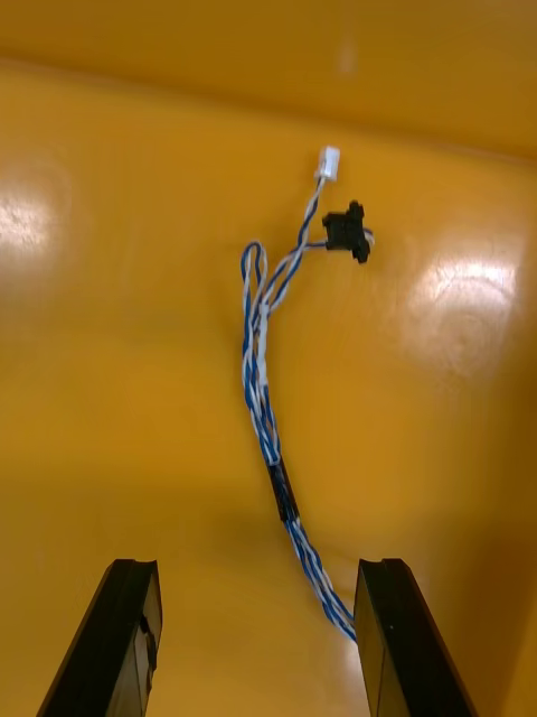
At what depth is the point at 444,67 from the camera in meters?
0.110

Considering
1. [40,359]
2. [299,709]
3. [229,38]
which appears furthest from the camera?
[299,709]

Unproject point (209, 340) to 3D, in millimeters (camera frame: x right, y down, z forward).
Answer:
(-15, -5, 133)

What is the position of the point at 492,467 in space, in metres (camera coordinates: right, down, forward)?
(0.076, 0.036, 0.142)

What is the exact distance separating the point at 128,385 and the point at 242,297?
0.043 meters

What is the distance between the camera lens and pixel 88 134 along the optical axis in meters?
0.123

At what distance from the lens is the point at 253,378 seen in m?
0.131

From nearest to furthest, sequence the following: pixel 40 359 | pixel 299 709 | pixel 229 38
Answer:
pixel 229 38
pixel 40 359
pixel 299 709

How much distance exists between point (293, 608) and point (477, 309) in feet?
0.372

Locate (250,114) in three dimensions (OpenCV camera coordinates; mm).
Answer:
(-3, -69, 124)

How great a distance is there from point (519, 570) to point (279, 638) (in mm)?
84

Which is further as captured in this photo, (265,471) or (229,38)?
(265,471)

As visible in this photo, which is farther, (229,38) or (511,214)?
(511,214)

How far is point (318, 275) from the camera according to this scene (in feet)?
0.432

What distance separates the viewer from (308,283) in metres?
0.132

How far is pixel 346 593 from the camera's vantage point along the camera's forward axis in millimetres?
146

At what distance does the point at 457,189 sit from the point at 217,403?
3.78 inches

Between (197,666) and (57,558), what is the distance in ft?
0.195

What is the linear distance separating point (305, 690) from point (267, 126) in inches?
7.22

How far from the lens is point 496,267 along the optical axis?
134mm

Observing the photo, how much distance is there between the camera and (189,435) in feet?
0.447

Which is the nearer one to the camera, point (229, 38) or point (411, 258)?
point (229, 38)

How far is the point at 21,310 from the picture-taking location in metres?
0.129
